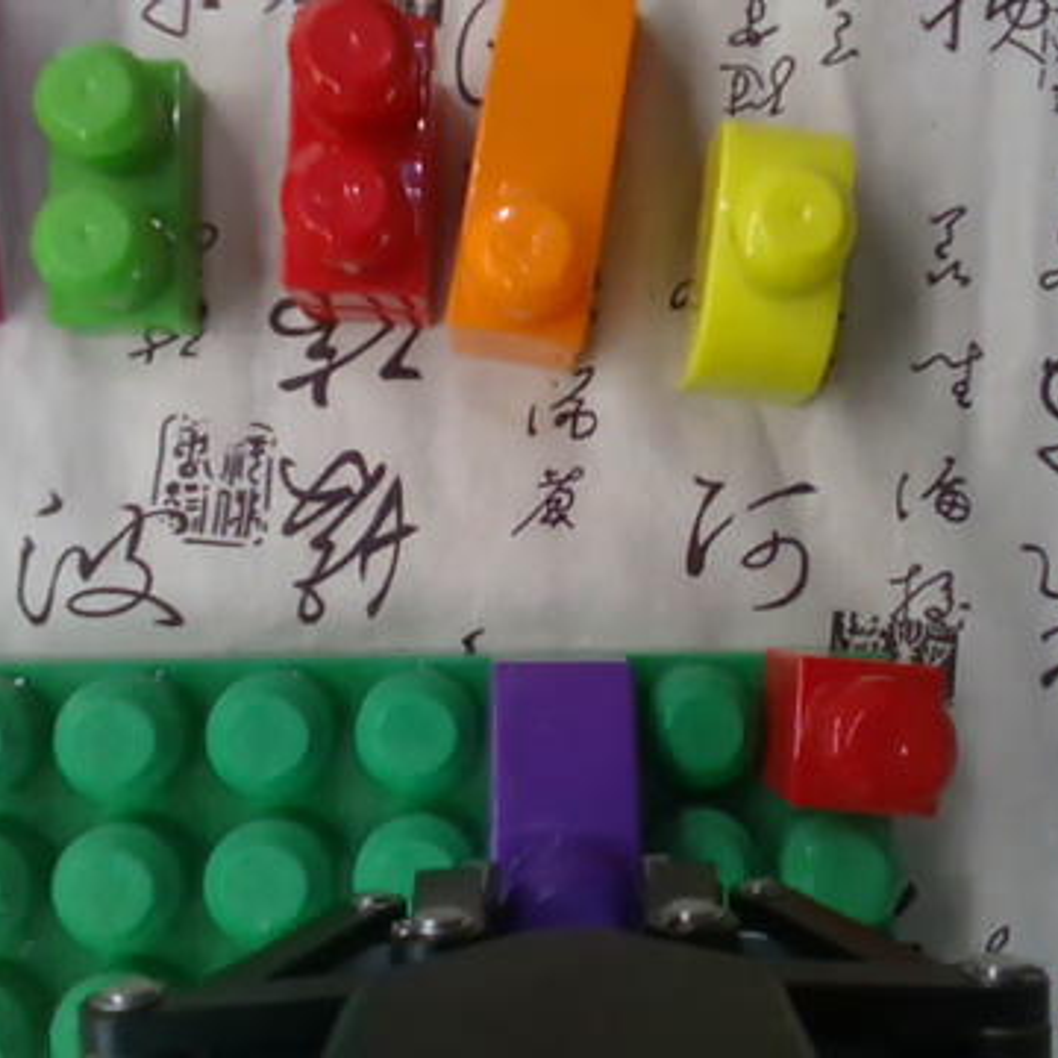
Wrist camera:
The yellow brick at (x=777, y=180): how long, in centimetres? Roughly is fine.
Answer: 6
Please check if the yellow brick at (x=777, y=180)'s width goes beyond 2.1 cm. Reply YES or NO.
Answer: YES
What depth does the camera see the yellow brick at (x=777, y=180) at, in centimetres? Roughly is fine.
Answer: 28
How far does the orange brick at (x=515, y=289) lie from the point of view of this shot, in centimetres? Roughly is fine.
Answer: 28
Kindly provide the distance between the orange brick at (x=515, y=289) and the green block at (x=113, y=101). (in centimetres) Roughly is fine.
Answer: 10
